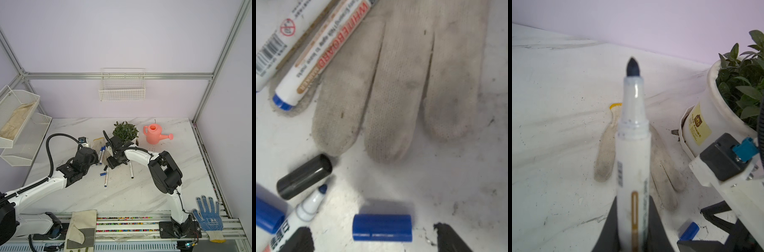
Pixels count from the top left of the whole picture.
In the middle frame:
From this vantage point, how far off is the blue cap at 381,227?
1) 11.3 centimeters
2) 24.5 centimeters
1

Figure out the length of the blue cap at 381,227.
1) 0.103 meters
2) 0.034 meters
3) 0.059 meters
2

